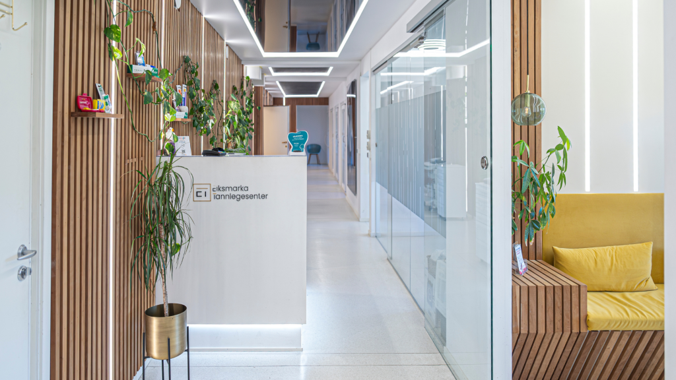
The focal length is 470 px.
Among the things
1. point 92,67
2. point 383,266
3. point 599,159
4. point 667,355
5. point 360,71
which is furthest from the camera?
point 360,71

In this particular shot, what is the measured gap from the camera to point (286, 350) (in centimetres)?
346

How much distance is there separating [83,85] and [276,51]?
5025 millimetres

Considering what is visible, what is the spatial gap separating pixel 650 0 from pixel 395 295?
3.27m

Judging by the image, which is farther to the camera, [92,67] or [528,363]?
[528,363]

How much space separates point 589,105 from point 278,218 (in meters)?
2.50

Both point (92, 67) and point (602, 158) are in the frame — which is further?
point (602, 158)

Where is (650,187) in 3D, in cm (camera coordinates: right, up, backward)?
(239, 2, -361)

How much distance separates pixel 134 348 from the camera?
9.90 ft

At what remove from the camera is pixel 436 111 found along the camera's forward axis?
3.59 meters

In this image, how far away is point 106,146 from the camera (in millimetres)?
2562

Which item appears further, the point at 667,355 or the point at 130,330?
the point at 130,330

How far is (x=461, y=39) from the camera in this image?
2.84m

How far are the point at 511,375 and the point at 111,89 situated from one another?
2772 mm

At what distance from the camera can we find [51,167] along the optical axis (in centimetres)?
210

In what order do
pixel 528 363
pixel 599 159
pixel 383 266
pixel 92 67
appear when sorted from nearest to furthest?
pixel 92 67 → pixel 528 363 → pixel 599 159 → pixel 383 266

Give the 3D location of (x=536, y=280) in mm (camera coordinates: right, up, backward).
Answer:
(1225, -556, -2914)

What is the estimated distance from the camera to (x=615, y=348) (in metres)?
2.82

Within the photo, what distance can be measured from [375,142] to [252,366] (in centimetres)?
423

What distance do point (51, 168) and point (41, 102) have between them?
29 cm

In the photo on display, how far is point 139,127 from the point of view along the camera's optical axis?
120 inches

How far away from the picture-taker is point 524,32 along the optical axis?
3.42 metres

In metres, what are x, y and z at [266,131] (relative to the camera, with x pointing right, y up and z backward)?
(-2.24, 1.83, -14.78)
